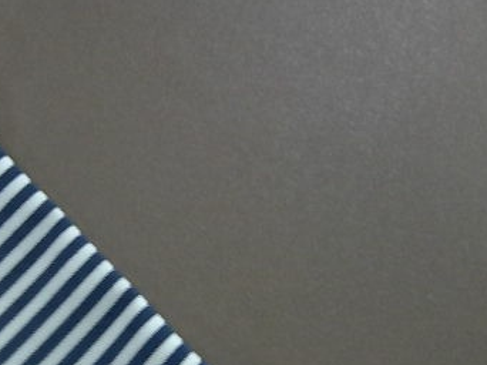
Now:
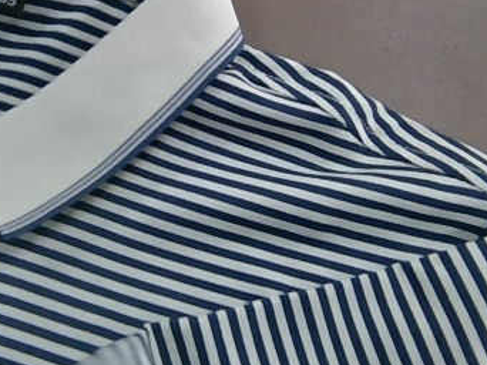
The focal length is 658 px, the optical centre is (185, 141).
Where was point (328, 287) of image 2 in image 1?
out of view
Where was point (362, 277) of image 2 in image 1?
out of view
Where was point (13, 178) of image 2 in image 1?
out of view
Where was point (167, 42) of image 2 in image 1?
out of view
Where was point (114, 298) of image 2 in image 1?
out of view
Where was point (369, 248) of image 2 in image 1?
out of view
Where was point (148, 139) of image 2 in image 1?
out of view
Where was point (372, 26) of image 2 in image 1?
out of view
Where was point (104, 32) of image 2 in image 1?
out of view
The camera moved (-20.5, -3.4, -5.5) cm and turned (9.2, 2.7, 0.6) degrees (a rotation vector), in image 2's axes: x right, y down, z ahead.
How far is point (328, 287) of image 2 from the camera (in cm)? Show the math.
Match in image 1: out of view, so can't triangulate
Depth by eye ≈ 22.0 cm
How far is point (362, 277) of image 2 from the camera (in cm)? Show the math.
Match in image 1: out of view, so can't triangulate
Depth by eye ≈ 22.2 cm
